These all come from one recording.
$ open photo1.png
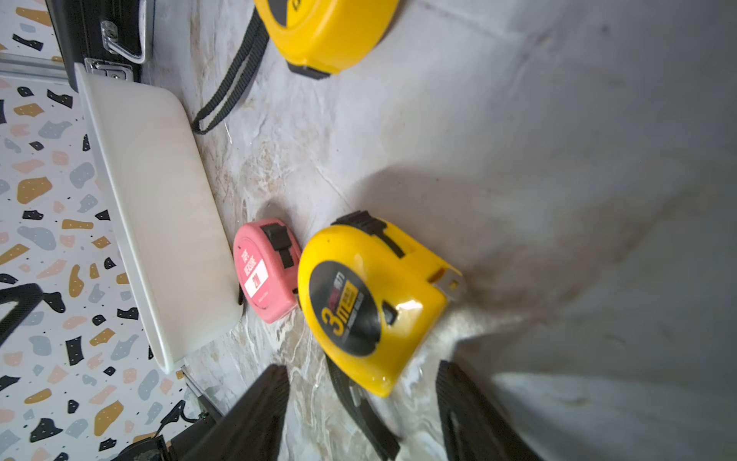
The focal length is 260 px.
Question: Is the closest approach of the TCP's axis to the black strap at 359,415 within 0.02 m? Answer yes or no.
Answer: No

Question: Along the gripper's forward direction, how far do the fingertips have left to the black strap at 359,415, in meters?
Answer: About 0.015 m along the axis.

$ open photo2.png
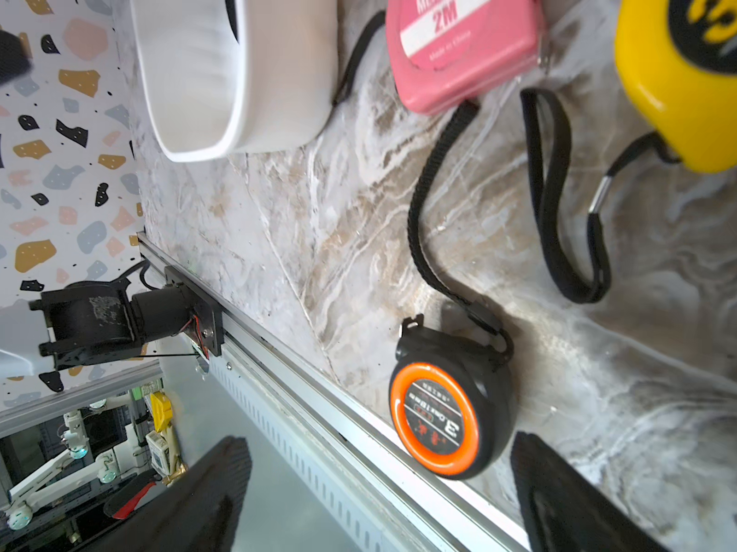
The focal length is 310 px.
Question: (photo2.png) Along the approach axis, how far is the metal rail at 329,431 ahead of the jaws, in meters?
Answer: Estimated 0.121 m.

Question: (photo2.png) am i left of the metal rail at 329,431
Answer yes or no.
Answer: No

